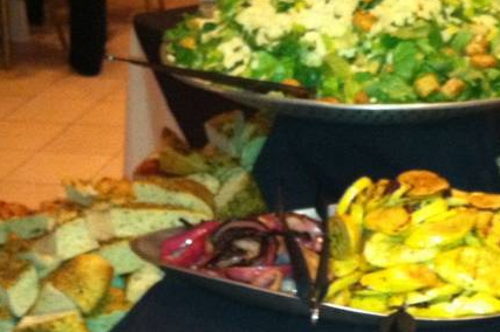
Report the depth value at the sliced bread piece @ (175, 194). In meters, please. Just the number.
=> 1.80
Report the depth value at the black-handled tong @ (221, 77). In meters, please. Just the number.
=> 1.81
Report the depth value at the spot at (166, 301). In meters, please. Just the number.
=> 1.68
